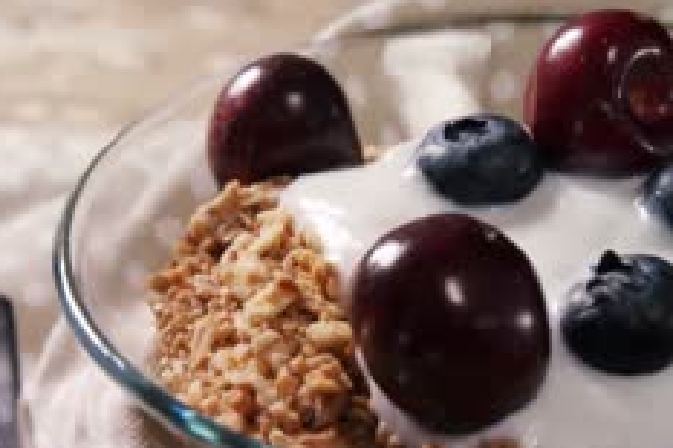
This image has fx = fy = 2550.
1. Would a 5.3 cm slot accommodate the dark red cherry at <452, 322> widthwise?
Yes
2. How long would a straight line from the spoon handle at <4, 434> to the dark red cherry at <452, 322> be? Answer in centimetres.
~9.0 cm
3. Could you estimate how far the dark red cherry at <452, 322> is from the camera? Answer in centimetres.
~27.9 cm
